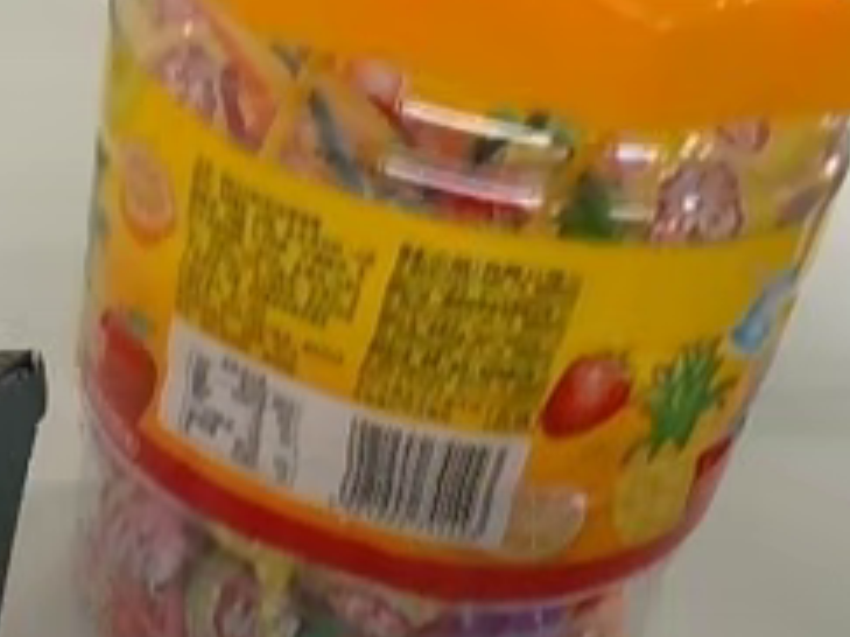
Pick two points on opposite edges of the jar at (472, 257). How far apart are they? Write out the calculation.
Actual size ≈ 11.3 cm
Endpoints: (90, 235), (799, 276)
Apparent size = √((799 - 90)² + (276 - 235)²) = 710 px
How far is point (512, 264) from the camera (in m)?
0.189
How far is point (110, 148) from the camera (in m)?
0.216
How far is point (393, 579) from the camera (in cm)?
22.2
